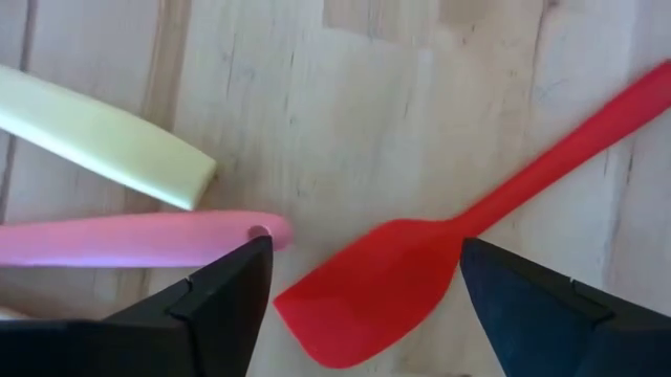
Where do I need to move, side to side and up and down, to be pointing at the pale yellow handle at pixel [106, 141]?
Move 7.6 cm to the left and 3.6 cm up.
